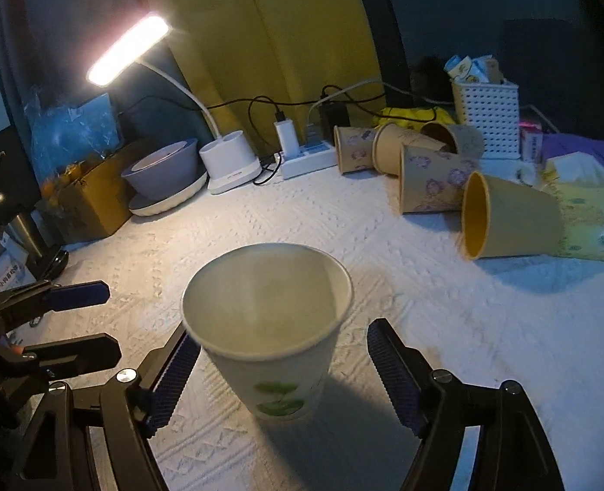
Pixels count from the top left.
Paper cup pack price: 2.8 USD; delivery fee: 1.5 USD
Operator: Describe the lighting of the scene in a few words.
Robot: Dim, with a bright lamp at upper left
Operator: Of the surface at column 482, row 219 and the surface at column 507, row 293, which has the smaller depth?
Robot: the surface at column 507, row 293
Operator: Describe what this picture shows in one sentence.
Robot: Black gripper jaws are positioned around an upright paper cup on a table with a white cloth, with a lit lamp, a bowl, cables and several cups lying on their sides behind it.
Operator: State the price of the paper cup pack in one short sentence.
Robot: The paper cup pack costs 2.8 USD.
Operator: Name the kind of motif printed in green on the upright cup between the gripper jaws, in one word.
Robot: Leaves
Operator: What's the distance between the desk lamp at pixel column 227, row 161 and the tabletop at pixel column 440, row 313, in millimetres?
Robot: 419mm
